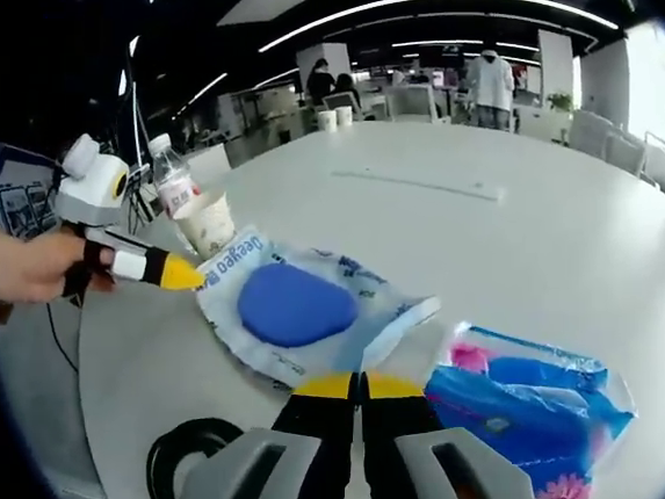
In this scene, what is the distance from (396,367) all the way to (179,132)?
5587mm

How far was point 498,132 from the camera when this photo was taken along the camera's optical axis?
610 mm

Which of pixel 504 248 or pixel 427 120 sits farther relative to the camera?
pixel 427 120

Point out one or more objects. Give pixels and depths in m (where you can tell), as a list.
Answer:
- blue printed packet [530, 405]: 0.068 m
- water bottle [173, 189]
- coiled black cable [187, 469]
- paper cup [211, 225]: 0.236 m
- clear plastic bag [396, 330]

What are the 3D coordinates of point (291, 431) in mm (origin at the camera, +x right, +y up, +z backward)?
(-14, -56, -60)

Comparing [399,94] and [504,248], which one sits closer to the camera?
[504,248]

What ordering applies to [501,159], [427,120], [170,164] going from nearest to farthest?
[170,164] → [501,159] → [427,120]

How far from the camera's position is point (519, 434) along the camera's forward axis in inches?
2.84

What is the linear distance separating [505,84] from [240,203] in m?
2.643

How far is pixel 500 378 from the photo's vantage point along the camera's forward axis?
107 millimetres

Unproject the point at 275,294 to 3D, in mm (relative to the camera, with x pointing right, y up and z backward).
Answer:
(-49, -38, -204)

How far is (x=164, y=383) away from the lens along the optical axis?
0.516ft

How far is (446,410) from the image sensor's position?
0.313ft

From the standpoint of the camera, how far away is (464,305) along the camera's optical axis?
16.5 cm

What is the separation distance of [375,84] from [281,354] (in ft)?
12.497

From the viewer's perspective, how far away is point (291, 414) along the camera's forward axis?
0.069 metres

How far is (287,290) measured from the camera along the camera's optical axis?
0.205 meters

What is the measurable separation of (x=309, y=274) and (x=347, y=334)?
73 millimetres
